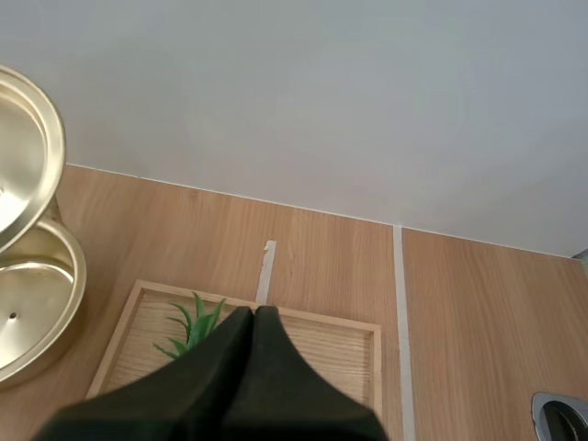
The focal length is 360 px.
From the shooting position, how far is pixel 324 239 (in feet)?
1.507

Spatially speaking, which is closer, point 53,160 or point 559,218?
point 53,160

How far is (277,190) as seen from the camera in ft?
1.501

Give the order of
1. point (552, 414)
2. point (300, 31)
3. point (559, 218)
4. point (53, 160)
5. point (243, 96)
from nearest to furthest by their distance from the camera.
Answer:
point (53, 160) → point (300, 31) → point (243, 96) → point (552, 414) → point (559, 218)

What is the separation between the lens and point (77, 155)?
449 mm

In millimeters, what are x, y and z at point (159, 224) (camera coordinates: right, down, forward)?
(-168, 1, 436)

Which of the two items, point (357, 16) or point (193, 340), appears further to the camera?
point (193, 340)

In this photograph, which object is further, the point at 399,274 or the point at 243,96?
the point at 399,274

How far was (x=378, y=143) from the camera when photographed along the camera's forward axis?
370 millimetres

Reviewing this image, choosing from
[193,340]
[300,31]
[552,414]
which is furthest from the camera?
[552,414]

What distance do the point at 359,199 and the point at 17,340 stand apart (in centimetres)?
39.1

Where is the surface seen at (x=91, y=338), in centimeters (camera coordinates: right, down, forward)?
(-20.4, 11.4, 35.1)

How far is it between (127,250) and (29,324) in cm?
11.5

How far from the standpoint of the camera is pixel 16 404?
1.026 ft

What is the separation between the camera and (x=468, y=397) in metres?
0.373

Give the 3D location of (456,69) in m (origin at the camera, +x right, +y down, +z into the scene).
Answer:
(0.131, -0.127, 0.289)

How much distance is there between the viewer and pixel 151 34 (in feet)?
0.974

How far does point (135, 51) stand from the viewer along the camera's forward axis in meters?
0.313

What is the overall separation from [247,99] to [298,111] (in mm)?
50

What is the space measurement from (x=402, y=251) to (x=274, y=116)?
0.243 metres

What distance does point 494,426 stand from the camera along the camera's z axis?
36.0 cm

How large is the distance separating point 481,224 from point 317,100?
0.284 m

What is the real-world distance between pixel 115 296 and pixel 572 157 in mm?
491
